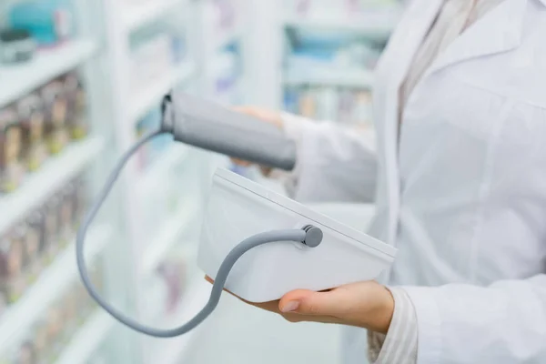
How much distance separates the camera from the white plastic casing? About 73.2cm.
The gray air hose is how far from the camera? About 72.7cm.
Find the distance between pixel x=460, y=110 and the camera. About 82.8cm.
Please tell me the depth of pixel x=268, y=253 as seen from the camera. About 73.0cm.
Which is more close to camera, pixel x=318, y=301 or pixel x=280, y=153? Pixel x=318, y=301.
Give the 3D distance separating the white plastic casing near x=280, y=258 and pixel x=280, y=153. About 27.6cm.
